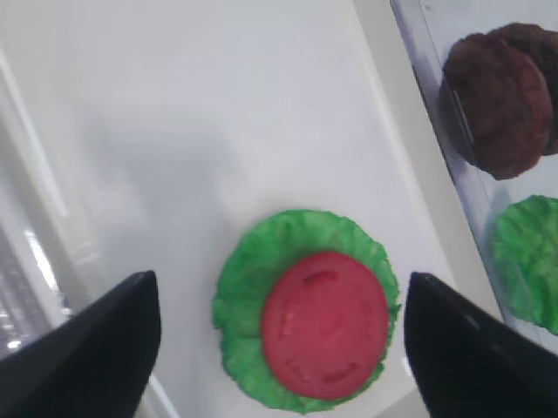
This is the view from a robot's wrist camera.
### How far to the side of the end effector does the green lettuce @ 526,231 lie?
Options: right 7.2 inches | left 7.2 inches
right 7.2 inches

### how far forward must the claw go to be level with the tomato slice @ 326,313
Options: 3.0 inches | 4.8 inches | 7.8 inches | 12.6 inches
3.0 inches

### Lateral offset, tool tip to the tomato slice @ 326,313?
Options: right 0.9 inches | left 0.9 inches
right 0.9 inches

